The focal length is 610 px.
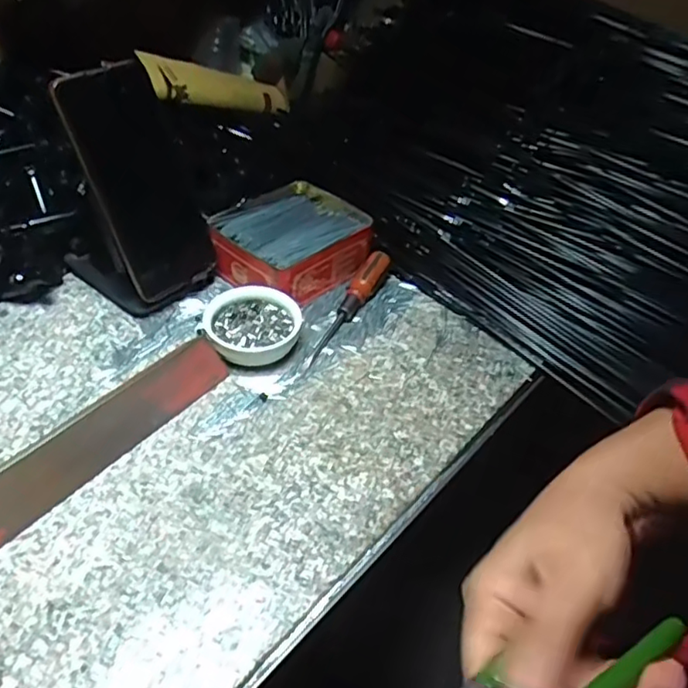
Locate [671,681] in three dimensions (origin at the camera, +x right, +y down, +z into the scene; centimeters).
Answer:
(13.2, 13.6, 24.7)

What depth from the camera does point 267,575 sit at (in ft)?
1.13

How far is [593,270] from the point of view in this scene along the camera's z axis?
0.53 metres

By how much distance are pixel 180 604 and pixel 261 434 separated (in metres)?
0.12

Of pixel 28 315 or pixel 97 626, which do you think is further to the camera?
pixel 28 315

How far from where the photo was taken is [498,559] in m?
0.28

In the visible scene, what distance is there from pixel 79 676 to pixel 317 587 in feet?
0.41

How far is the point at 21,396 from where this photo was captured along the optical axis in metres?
0.43

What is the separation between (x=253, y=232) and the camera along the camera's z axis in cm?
53.2

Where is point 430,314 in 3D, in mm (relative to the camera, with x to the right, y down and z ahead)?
(75, -26, 534)

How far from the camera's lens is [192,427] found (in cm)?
41.9

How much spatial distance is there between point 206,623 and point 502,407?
256 millimetres

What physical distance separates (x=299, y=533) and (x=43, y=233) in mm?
336

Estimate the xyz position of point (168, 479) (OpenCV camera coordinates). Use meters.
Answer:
(-0.111, 0.086, 0.387)

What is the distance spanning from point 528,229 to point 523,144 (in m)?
0.09

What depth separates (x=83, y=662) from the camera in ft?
1.00

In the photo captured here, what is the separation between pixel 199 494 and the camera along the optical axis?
38.1 cm

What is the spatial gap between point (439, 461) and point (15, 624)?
0.864 feet

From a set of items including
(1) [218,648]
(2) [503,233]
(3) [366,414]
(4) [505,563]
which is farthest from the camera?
(2) [503,233]

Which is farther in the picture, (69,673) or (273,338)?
(273,338)

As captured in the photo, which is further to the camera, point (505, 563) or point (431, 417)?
point (431, 417)

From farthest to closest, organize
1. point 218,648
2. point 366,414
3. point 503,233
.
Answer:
point 503,233 > point 366,414 > point 218,648

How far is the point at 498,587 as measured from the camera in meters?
0.27
